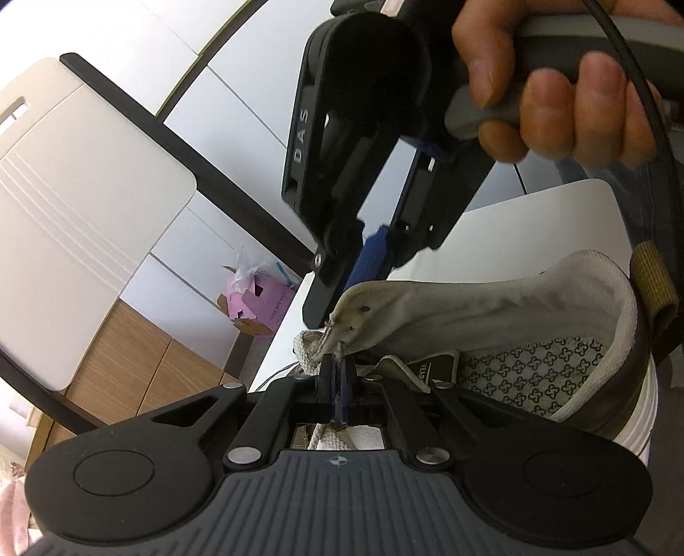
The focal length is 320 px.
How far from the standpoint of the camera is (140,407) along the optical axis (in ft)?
1.635

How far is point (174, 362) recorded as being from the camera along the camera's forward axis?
22.93 inches

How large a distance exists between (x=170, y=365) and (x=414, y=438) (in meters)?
0.637

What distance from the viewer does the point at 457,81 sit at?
105mm

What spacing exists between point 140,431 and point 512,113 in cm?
14.7

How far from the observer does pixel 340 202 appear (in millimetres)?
132

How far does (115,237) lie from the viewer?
0.910ft

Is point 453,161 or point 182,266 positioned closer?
point 453,161

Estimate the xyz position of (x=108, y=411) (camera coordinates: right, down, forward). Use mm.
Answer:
(-424, 231, 444)

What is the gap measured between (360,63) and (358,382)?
4.40 inches

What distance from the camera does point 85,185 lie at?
0.840 feet

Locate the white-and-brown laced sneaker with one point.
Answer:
(492, 325)

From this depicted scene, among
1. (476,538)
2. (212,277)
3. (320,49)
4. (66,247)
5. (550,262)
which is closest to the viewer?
(476,538)

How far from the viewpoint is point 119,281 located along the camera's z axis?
27.6 cm

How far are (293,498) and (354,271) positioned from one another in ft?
0.418

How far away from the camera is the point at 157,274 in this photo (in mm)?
1019

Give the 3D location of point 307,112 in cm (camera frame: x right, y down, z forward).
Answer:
(-1.1, -6.3, 10.4)

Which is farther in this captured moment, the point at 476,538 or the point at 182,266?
the point at 182,266
